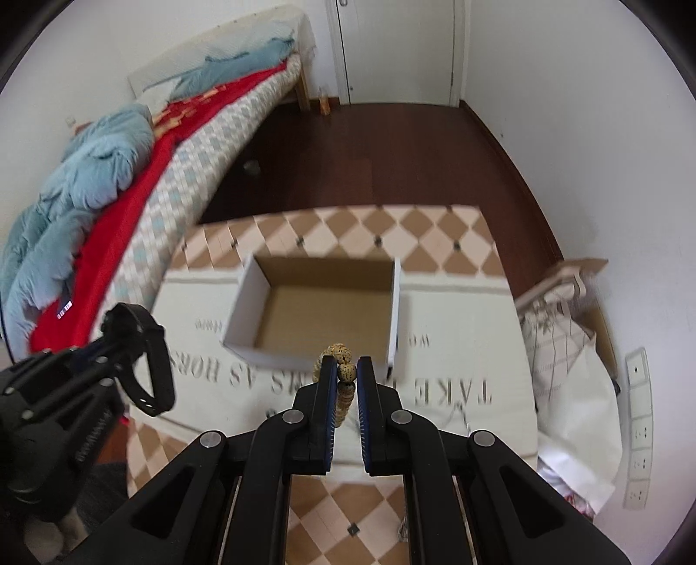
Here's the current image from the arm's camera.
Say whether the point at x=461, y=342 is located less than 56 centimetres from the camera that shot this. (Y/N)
Y
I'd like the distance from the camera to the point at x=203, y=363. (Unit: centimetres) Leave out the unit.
32.6
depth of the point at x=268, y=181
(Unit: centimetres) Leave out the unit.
124.5
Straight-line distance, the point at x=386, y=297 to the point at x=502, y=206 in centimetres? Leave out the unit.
102.7
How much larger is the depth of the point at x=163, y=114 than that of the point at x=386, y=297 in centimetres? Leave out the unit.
75.2
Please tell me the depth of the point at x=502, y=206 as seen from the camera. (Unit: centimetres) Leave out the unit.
102.5
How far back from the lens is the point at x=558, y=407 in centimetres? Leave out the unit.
43.9
